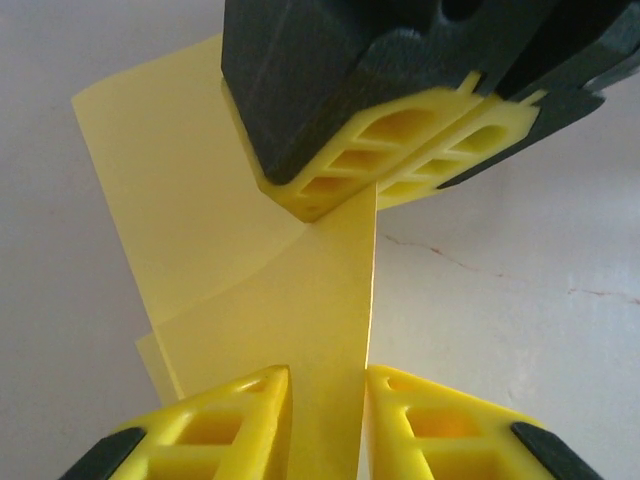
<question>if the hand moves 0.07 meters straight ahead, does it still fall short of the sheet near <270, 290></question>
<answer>No.</answer>
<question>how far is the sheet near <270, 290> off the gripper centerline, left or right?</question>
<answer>18 millimeters to the left.</answer>
